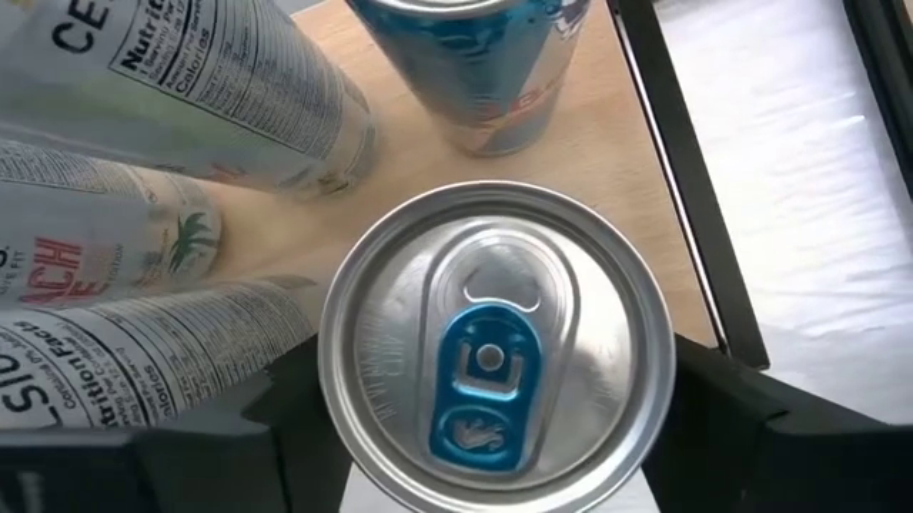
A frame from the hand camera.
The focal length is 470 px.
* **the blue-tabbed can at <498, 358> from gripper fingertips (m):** 0.034
